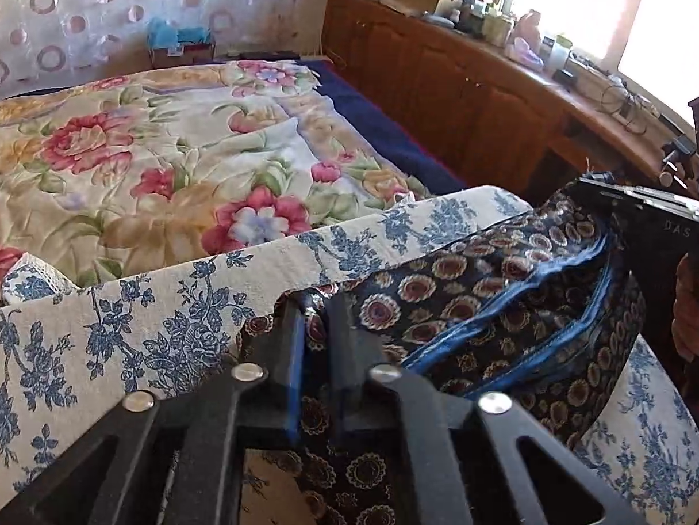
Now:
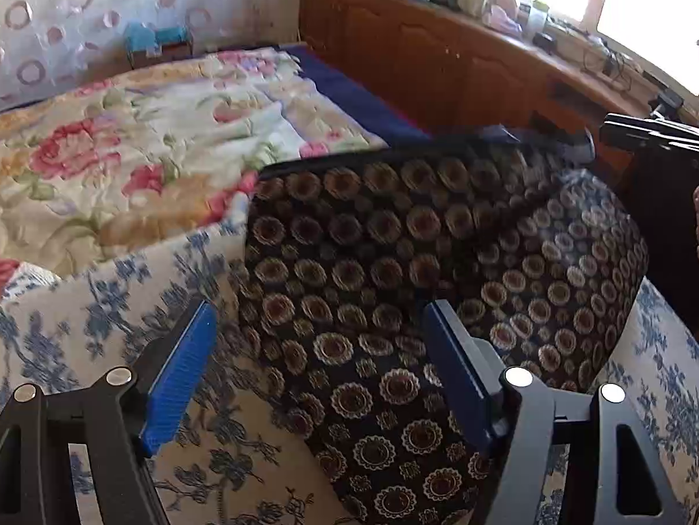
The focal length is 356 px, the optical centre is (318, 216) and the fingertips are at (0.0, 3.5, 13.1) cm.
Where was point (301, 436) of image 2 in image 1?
[290, 473]
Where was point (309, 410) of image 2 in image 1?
[300, 452]
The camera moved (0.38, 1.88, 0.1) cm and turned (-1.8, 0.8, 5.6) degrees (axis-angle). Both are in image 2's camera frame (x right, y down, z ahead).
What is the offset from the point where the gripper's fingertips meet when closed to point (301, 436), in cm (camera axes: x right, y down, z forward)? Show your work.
Match in image 1: (290, 473)
Lens distortion: too large to triangulate
Depth: about 13.9 cm
Right of the camera: about -0.8 cm
Down from the camera: about 9.9 cm
Offset = (right, down, depth) - fingertips = (-0.8, 9.9, 13.9) - (0.0, 3.5, 13.1) = (-0.8, 6.4, 0.8) cm
Between the fingers? no
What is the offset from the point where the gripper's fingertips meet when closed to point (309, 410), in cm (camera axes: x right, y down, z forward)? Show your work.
Match in image 1: (300, 452)
Lens distortion: too large to triangulate
Depth: about 13.6 cm
Right of the camera: about -0.4 cm
Down from the camera: about 8.2 cm
Offset = (right, down, depth) - fingertips = (-0.4, 8.2, 13.6) - (0.0, 3.5, 13.1) = (-0.4, 4.7, 0.5) cm
Between the fingers? no
